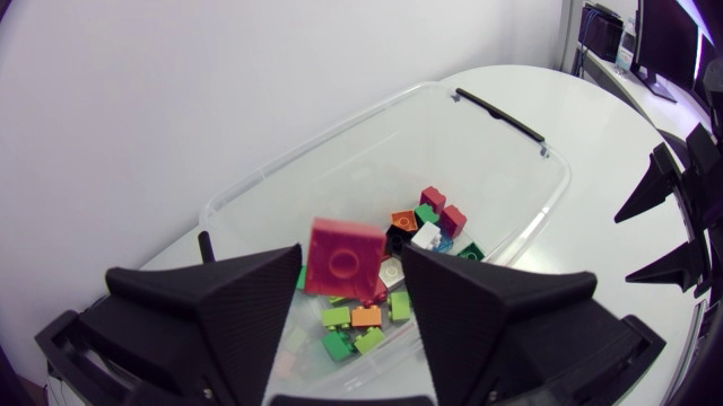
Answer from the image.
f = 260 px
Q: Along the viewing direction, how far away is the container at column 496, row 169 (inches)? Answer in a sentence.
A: The distance between the lens and the container at column 496, row 169 is 9.2 in.
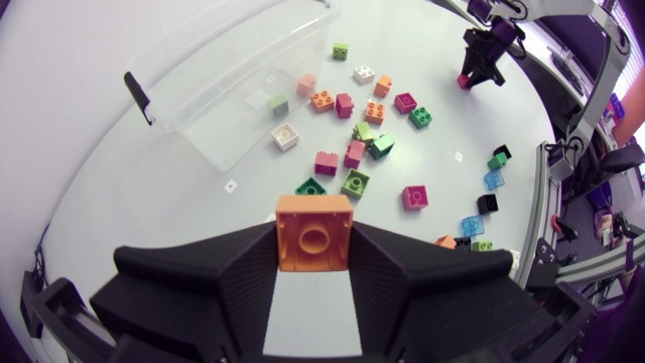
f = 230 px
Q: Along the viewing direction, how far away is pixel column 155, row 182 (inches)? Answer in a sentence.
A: The distance between the lens and pixel column 155, row 182 is 13.2 in.
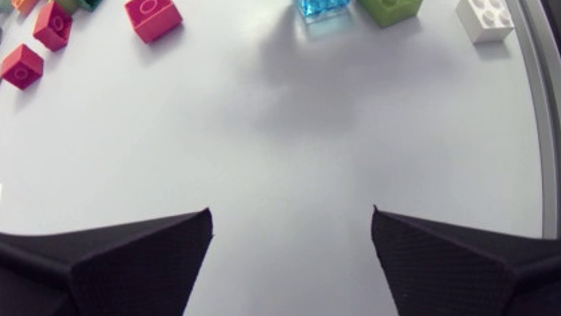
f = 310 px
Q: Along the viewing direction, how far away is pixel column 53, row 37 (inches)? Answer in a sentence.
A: The distance between the lens and pixel column 53, row 37 is 7.4 in.
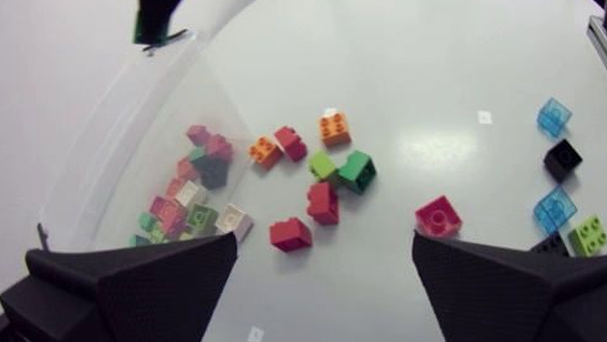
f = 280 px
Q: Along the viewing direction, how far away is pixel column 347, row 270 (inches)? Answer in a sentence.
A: The distance between the lens and pixel column 347, row 270 is 9.9 in.
